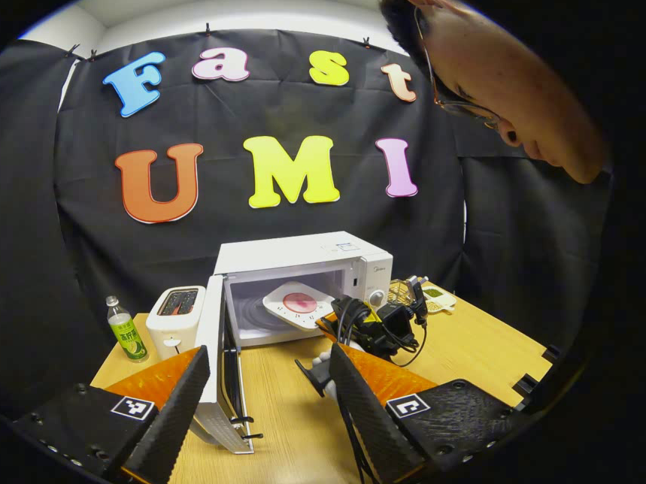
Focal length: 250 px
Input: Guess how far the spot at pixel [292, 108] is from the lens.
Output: around 76.8 cm
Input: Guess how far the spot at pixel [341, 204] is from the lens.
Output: around 90.1 cm
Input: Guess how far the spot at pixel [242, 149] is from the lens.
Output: around 72.6 cm
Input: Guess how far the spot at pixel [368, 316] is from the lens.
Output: around 34.4 cm
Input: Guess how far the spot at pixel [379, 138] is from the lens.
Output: around 90.8 cm
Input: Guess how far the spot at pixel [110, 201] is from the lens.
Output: around 53.3 cm
